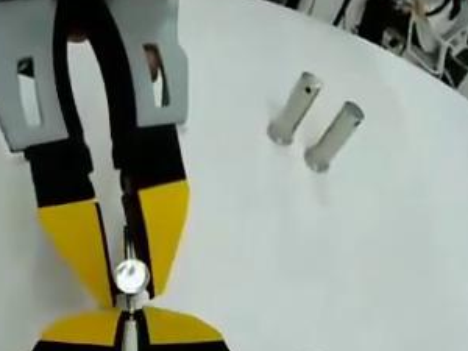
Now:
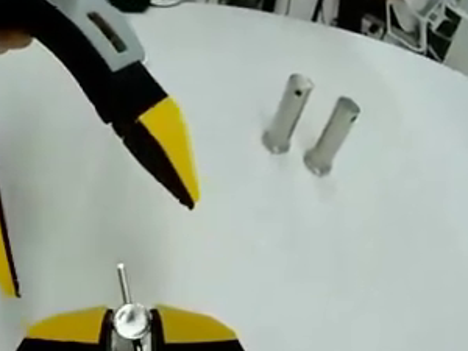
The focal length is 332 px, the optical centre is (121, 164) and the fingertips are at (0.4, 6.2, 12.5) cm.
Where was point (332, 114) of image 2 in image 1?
[337, 116]
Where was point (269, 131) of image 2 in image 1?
[275, 123]
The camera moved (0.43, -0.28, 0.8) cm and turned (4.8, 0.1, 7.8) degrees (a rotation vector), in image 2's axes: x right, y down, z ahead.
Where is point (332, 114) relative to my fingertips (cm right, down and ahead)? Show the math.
Same point in image 1: (337, 116)
Lens distortion: too large to triangulate
Depth ≈ 20.5 cm
Right of the camera ≈ 15.5 cm
Down from the camera ≈ -3.6 cm
From the fingertips = (right, down, depth) - fingertips = (15.5, -3.6, 20.5) - (0.4, 6.2, 12.5) = (15.1, -9.8, 8.0) cm
Between the fingers? no
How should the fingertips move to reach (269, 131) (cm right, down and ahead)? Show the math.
Same point in image 1: (275, 123)
Lens distortion: too large to triangulate
Depth ≈ 24.9 cm
Right of the camera ≈ 12.0 cm
Down from the camera ≈ -2.6 cm
From the fingertips = (right, down, depth) - fingertips = (12.0, -2.6, 24.9) - (0.4, 6.2, 12.5) = (11.6, -8.8, 12.4) cm
Between the fingers? no
